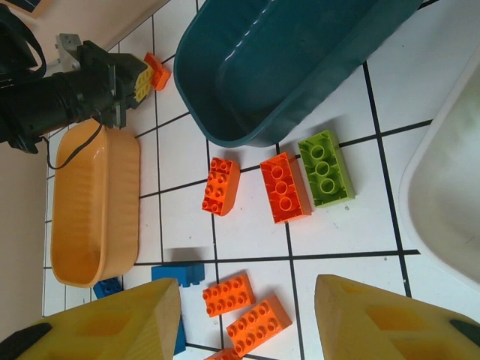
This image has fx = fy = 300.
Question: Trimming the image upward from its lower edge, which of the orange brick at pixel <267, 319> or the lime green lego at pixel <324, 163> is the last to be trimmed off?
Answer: the lime green lego

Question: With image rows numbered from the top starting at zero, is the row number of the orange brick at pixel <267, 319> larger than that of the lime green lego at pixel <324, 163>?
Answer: yes

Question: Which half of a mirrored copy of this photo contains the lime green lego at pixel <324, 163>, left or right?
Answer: left

